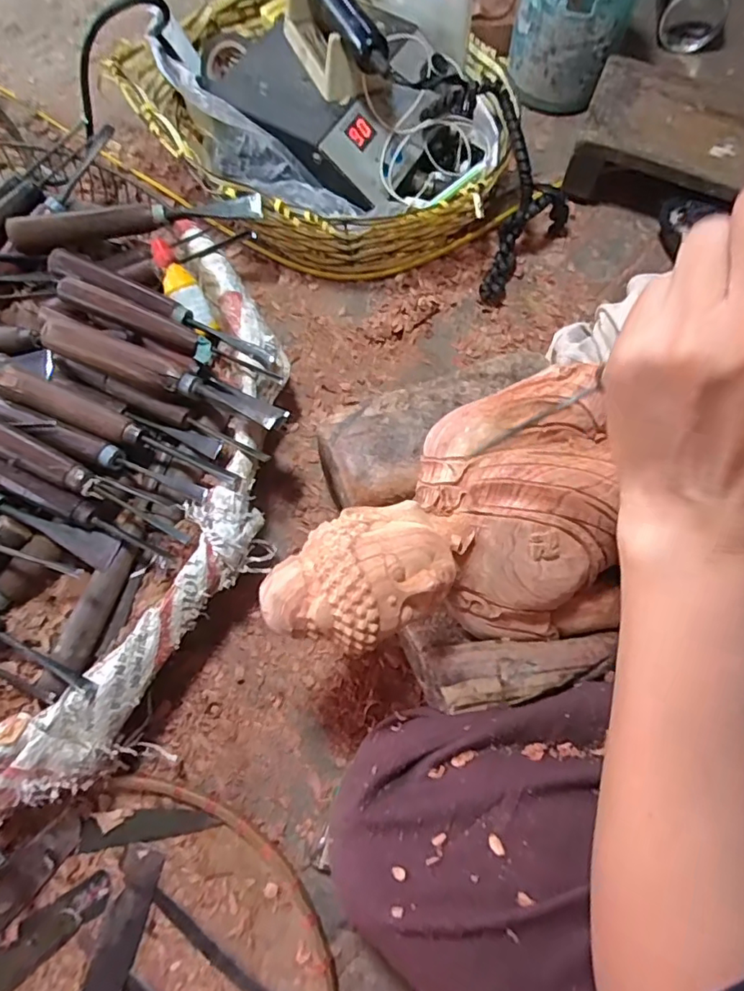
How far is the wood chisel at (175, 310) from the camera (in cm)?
40.6
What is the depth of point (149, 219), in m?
0.420
